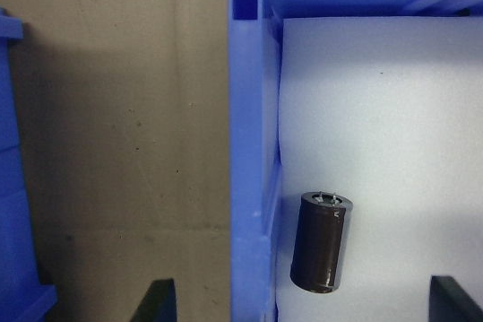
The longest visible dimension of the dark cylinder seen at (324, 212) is two inches.
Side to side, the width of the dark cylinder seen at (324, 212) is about one inch.
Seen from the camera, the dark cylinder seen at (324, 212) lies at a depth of nine inches.
